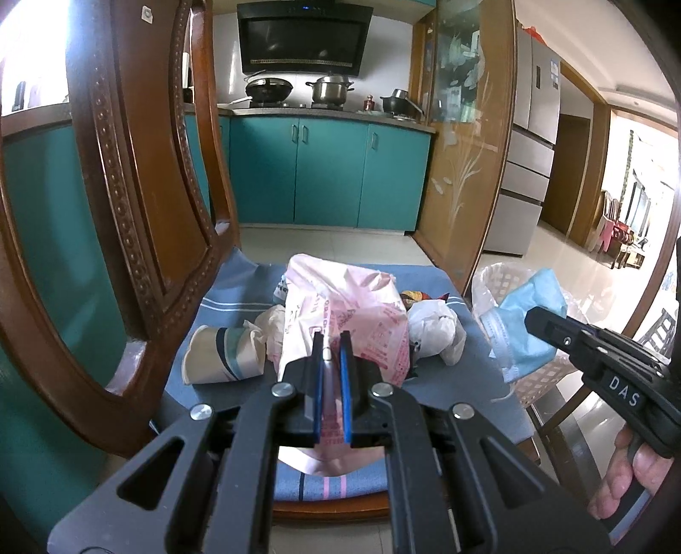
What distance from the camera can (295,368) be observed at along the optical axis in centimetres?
9.2

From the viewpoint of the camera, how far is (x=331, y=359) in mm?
108

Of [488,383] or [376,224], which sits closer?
[488,383]

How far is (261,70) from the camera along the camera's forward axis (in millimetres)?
1444

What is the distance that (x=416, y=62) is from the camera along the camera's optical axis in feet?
4.907

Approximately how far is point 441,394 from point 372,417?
245mm

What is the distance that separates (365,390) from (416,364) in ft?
0.824

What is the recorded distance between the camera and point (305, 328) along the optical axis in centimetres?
13.4

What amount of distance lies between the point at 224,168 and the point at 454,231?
1.236 metres

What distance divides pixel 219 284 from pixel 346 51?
191.1cm

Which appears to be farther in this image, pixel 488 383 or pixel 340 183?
pixel 340 183

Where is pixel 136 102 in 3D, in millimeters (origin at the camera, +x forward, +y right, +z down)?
(152, -181, -161)

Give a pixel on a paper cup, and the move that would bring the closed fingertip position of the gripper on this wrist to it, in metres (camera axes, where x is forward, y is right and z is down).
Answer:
[221,356], offset (0.119, -0.114, 0.051)

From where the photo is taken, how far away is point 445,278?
476mm

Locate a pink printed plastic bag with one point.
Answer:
(353, 315)

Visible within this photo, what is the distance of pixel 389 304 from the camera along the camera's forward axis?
160mm

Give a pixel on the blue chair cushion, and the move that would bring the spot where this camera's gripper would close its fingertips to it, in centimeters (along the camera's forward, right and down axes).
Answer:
[459, 383], offset (14.2, 15.9, 9.8)

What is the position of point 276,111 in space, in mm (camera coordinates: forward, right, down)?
(1300, -318, -955)

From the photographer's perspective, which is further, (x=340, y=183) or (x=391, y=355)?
(x=340, y=183)

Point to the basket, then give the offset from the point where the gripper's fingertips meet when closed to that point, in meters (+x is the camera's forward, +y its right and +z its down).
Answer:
(502, 277), offset (0.328, 0.357, -0.030)

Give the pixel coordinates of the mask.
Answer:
[516,341]

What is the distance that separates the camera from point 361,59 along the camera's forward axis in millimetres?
1434
